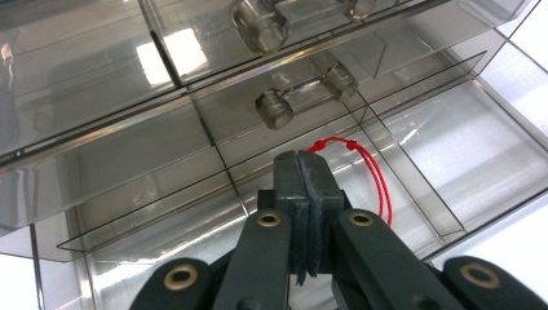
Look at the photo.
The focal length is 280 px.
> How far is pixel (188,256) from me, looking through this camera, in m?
Roughly 0.124m.
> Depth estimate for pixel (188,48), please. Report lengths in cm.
About 6.9cm.
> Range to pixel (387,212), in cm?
It's about 12.9cm away.
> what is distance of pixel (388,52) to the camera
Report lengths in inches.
About 4.2in from the camera.
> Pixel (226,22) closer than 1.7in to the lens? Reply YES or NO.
NO
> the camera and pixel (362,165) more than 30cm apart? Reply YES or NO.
NO
